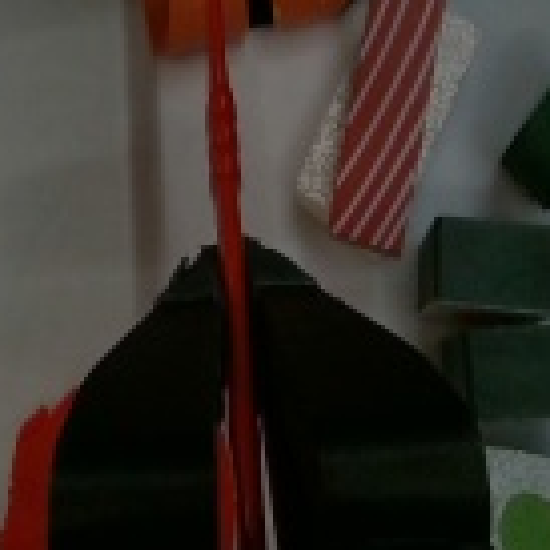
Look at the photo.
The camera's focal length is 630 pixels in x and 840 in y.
**Okay, point (x=194, y=98) versus point (x=523, y=287): which one's closer to the camera?**
Point (x=523, y=287)

**Report the point-to-point distance between point (x=331, y=102) and point (x=74, y=34). (in inches)**
4 in

**What's the depth of point (x=331, y=102) in this frame? (in inches)**
9 in

**How much is the distance from point (x=523, y=287) to point (x=307, y=50)? (in inches)**
4 in

**Report the depth value at point (x=307, y=50). (in inches)**
9 in

**How far from the camera would you say point (x=102, y=214) is? (in inches)**
9 in

**Point (x=74, y=34) is how far from the camera? (in inches)**
10 in

